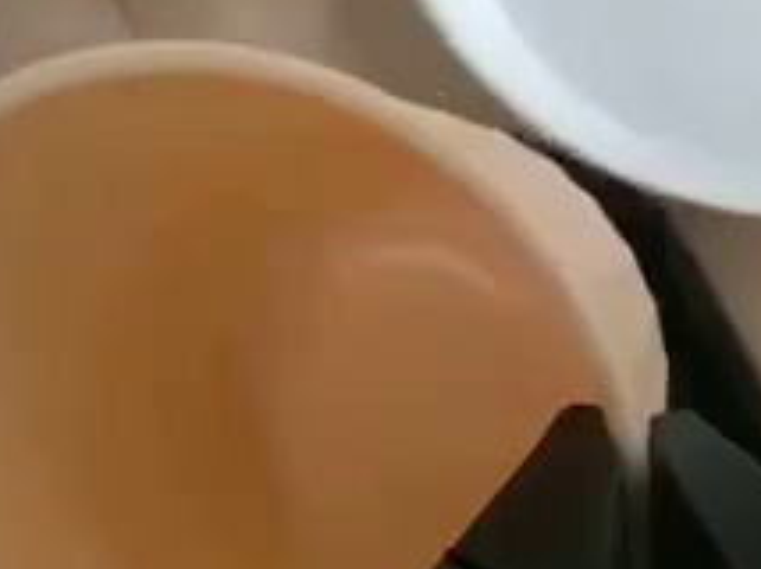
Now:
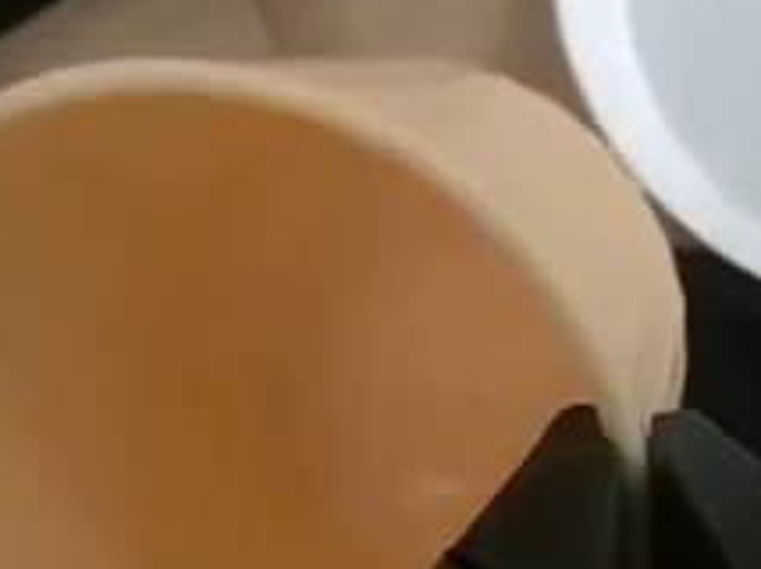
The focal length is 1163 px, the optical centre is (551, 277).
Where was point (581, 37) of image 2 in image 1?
out of view
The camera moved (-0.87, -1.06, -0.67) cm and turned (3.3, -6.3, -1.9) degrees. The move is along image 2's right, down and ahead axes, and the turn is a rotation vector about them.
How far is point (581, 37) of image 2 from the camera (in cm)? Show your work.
Same point in image 1: out of view, so can't triangulate
Estimated depth ≈ 35.6 cm
